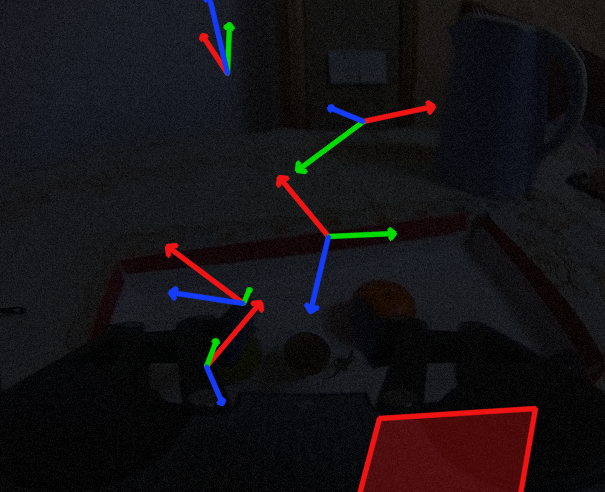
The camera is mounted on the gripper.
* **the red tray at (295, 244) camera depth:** 0.259 metres
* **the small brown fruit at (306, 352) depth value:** 0.176 metres
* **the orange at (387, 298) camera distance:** 0.202 metres
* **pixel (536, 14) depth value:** 0.860 metres
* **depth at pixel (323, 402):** 0.063 metres
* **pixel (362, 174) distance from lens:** 0.431 metres
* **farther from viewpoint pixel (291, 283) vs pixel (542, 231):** pixel (542, 231)
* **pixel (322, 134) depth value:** 0.575 metres
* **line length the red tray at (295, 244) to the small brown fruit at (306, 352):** 0.102 metres
